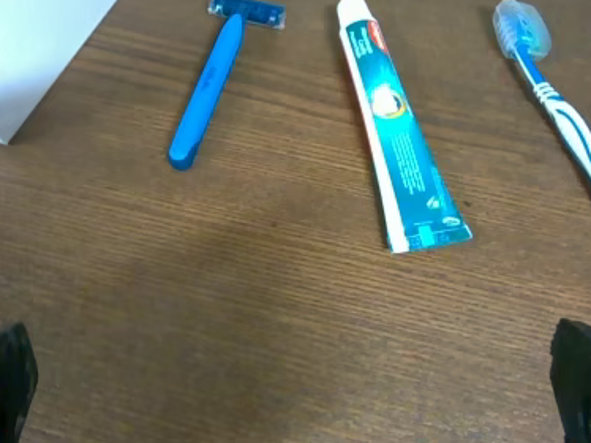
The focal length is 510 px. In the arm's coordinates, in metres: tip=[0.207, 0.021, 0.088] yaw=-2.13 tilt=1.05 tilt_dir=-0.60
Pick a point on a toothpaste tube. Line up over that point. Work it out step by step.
Toothpaste tube: at (424, 223)
Spot straight below the gripper: (262, 431)
Offset right in the image: about 0.065 m
Offset up in the image: about 0.079 m
Image right, in the arm's axes = (cos(yaw), sin(yaw)) = (cos(-2.13), sin(-2.13)) = (-0.531, -0.848)
Image up, in the arm's axes = (-sin(yaw), cos(yaw)) = (0.848, -0.531)
Move = offset right * image right + offset up * image up = 0.065 * (-0.531, -0.848) + 0.079 * (0.848, -0.531) = (0.032, -0.097) m
Goal = tip + move = (0.207, 0.021) + (0.032, -0.097) = (0.239, -0.076) m
Length of the move = sqrt(0.032^2 + (-0.097)^2) = 0.102 m
Lined up already (within 0.02 m)? 0.102 >= 0.02, so no
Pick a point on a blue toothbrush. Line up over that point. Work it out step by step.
Blue toothbrush: at (523, 34)
Spot straight below the gripper: (262, 431)
Offset right in the image: about 0.139 m
Offset up in the image: about 0.197 m
Image right, in the arm's axes = (cos(yaw), sin(yaw)) = (cos(-2.13), sin(-2.13)) = (-0.531, -0.848)
Image up, in the arm's axes = (-sin(yaw), cos(yaw)) = (0.848, -0.531)
Move = offset right * image right + offset up * image up = 0.139 * (-0.531, -0.848) + 0.197 * (0.848, -0.531) = (0.093, -0.222) m
Goal = tip + move = (0.207, 0.021) + (0.093, -0.222) = (0.300, -0.201) m
Length of the move = sqrt(0.093^2 + (-0.222)^2) = 0.241 m
Lined up already (within 0.02 m)? 0.241 >= 0.02, so no
